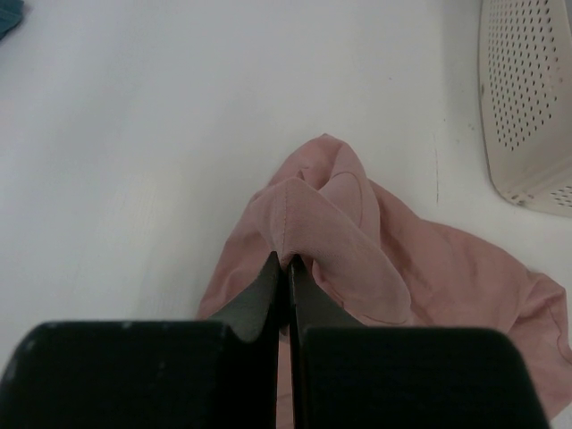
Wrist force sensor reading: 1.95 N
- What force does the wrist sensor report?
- The wrist sensor reports a force of 1.95 N.
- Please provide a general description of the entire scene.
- A dark two-fingered gripper is positioned above a crumpled piece of pink fabric on a pale, smooth surface. A light-coloured container with small perforations stands at the upper right. A small part of a teal item is visible in the upper left corner.
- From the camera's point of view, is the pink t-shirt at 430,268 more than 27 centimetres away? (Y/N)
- Y
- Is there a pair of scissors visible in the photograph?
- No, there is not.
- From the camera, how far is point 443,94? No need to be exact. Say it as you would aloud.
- forty-five centimetres
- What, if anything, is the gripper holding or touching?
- The gripper is pinching a piece of pink fabric between its dark fingers.
